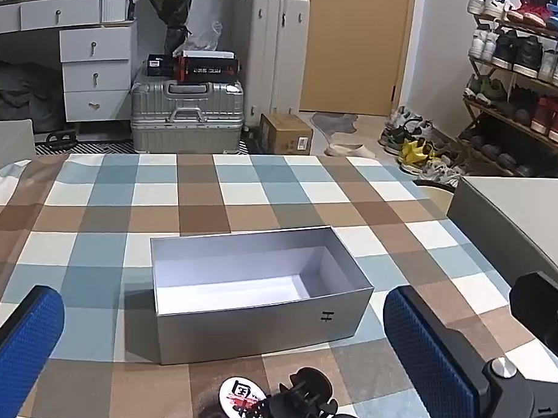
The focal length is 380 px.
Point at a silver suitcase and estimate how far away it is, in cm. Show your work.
Location: (173, 118)
Endpoints: (131, 113), (243, 117)
Size in pixels = √((243 - 131)² + (117 - 113)²) = 112 px
Actual size ≈ 47.2 cm
Depth = focal length × actual size / size in pixels = 380 × 47.2 / 112 = 160.1 cm
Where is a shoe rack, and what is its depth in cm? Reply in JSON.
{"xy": [478, 107], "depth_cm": 143.9}
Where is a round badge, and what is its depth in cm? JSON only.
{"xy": [238, 393], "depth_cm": 24.0}
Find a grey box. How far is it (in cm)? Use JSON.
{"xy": [234, 294], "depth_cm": 36.6}
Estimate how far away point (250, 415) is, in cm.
22.1
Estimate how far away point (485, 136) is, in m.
1.46
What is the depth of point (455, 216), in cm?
54.7
